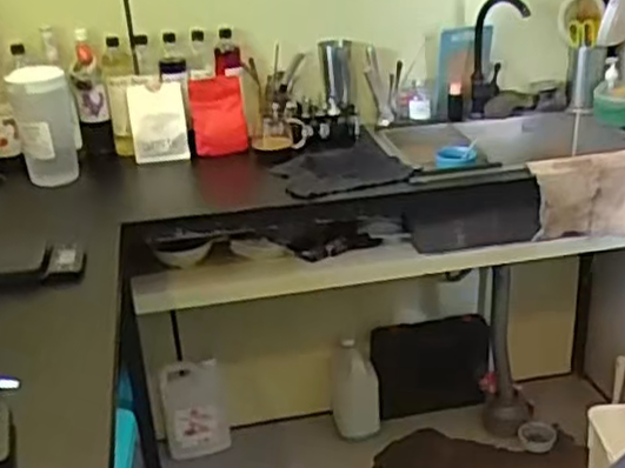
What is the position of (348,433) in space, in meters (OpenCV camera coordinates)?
(0.121, 0.660, 2.728)

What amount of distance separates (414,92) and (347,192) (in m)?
0.516

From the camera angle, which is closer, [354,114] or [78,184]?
[78,184]

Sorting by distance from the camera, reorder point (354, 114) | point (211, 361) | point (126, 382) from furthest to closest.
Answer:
point (211, 361)
point (354, 114)
point (126, 382)

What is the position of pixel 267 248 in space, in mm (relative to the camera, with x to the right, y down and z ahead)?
(-105, 35, 1985)

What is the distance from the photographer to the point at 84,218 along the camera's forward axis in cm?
196.2

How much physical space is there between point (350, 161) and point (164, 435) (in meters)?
1.088

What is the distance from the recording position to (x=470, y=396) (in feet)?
9.234

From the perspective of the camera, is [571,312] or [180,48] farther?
[571,312]

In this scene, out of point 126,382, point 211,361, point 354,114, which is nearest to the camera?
point 126,382

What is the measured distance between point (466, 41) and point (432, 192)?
0.541 meters

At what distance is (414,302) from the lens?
256.3 cm

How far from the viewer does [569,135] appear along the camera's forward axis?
2.490 metres

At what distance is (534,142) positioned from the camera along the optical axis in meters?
2.461

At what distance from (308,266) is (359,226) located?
15.6 cm

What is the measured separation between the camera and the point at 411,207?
6.477 feet

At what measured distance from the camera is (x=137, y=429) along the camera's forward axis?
2049mm

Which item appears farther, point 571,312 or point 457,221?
point 571,312

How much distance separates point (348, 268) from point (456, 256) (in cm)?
26.4

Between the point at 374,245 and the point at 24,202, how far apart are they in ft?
2.677

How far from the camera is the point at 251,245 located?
196.5 centimetres

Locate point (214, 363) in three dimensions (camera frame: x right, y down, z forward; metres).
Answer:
(-0.290, 0.388, 2.484)

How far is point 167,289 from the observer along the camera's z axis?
76.14 inches
